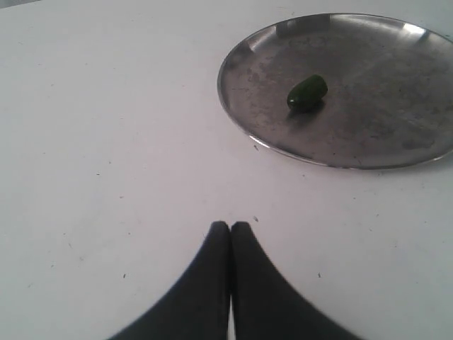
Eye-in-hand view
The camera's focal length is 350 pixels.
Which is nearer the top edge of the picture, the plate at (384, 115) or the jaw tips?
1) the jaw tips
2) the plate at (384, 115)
2) the plate at (384, 115)
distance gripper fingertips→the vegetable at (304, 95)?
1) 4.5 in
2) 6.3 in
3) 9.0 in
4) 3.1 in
3) 9.0 in
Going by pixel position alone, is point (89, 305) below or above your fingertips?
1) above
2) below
2) below
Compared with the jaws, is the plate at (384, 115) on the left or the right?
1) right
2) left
1) right
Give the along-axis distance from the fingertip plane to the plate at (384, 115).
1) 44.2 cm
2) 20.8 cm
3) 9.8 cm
2) 20.8 cm
